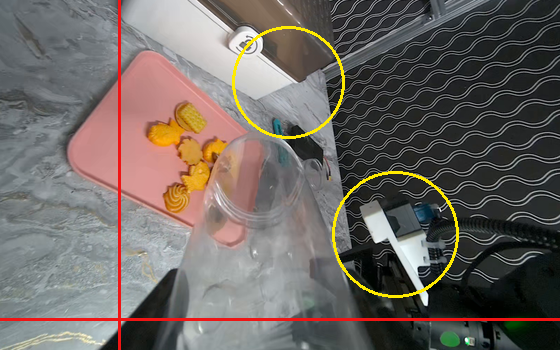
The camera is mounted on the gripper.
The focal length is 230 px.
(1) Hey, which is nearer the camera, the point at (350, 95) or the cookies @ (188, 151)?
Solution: cookies @ (188, 151)
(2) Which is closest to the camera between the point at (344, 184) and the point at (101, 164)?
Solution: point at (101, 164)
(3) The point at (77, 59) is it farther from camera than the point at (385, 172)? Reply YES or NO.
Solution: NO
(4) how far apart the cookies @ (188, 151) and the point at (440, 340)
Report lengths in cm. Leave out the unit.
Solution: 38.1
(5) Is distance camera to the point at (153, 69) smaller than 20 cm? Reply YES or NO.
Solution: NO
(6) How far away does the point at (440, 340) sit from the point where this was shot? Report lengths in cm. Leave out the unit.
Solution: 23.8
